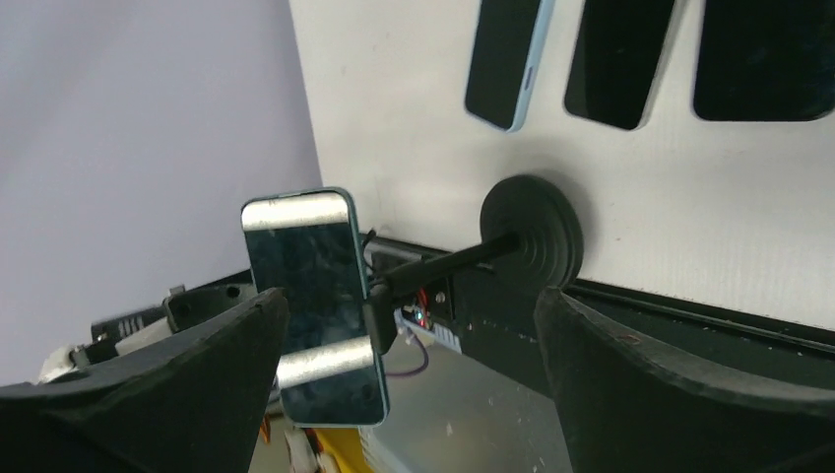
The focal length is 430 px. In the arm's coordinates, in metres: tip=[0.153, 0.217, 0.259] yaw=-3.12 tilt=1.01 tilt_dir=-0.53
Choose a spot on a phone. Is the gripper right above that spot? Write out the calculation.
Phone: pixel (511, 34)
Going straight down, the gripper lands at: (713, 178)
Gap right in the picture ≈ -0.177 m
Gap up in the picture ≈ 0.090 m
Picture right, in the arm's axes = (cos(yaw), sin(yaw)) = (cos(-3.12), sin(-3.12)) = (-1.000, -0.022)
Picture up, in the arm's axes = (-sin(yaw), cos(yaw)) = (0.022, -1.000)
Move = gap right · picture right + gap up · picture up = -0.177 · (-1.000, -0.022) + 0.090 · (0.022, -1.000) = (0.179, -0.086) m
Target = tip + move = (0.153, 0.217) + (0.179, -0.086) = (0.332, 0.131) m
Length of the move = √(0.179² + (-0.086)²) = 0.199 m
Lined up (within 0.02 m)? 0.199 ≥ 0.02, so no
